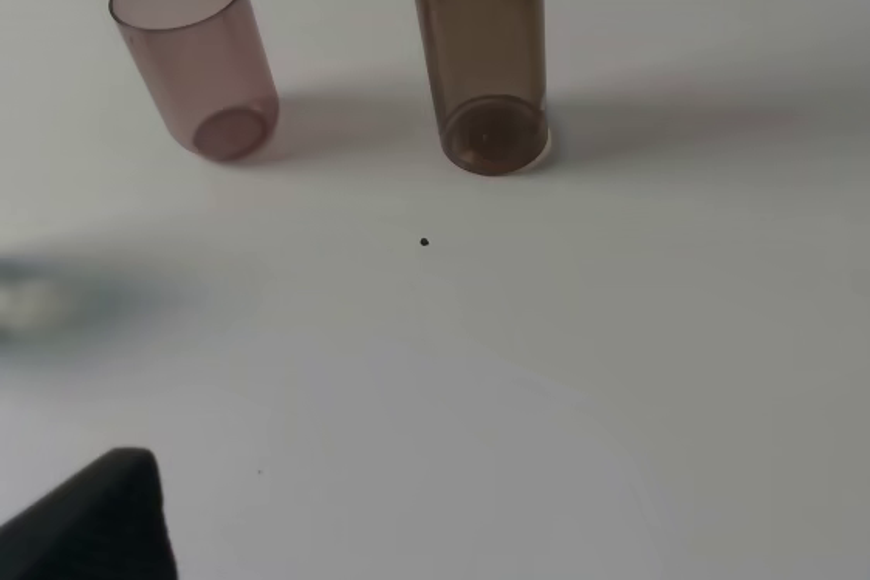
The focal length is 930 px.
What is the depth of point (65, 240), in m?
0.483
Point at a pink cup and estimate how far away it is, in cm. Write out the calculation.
Pixel: (195, 58)
Edges: (142, 77), (262, 43)
Size in pixels = √((262 − 142)² + (77 − 43)²) = 125 px
Physical size ≈ 6.1 cm
Depth = focal length × physical size / size in pixels = 930 × 6.1 / 125 = 45.4 cm
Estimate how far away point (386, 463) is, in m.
0.383
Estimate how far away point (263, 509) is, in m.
0.373
